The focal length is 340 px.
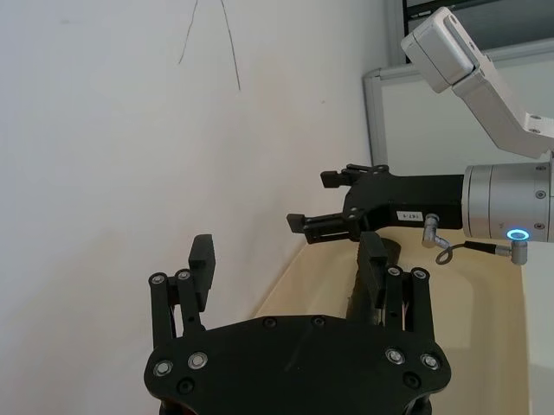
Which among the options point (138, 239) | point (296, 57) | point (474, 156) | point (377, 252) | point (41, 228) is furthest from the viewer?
point (474, 156)

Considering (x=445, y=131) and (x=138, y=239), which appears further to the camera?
(x=445, y=131)

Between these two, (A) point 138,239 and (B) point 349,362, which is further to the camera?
(A) point 138,239

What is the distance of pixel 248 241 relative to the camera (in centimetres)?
38.5

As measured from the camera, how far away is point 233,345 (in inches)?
4.36

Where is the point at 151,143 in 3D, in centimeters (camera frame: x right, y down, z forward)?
(-9.8, -5.2, 26.9)

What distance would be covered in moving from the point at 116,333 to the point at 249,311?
172 millimetres

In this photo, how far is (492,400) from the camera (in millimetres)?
300

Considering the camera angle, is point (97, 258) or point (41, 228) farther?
point (97, 258)

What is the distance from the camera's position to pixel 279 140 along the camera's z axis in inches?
16.62

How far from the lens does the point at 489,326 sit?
0.354m

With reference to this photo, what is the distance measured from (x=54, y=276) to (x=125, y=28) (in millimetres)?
178

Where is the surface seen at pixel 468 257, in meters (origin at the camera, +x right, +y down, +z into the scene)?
(0.248, 0.062, 0.435)

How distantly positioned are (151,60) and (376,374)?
264mm

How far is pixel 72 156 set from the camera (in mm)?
218

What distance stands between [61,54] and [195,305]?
18.1cm

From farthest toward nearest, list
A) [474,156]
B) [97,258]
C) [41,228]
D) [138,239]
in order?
[474,156] > [138,239] > [97,258] > [41,228]

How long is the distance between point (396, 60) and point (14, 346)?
0.864 meters

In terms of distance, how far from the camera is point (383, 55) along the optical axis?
76.1 cm

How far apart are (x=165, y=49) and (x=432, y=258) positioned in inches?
15.93

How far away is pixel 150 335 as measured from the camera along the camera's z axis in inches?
10.76

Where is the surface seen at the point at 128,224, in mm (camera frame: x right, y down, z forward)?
(-111, 12, 255)

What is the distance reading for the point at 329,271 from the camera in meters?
0.515
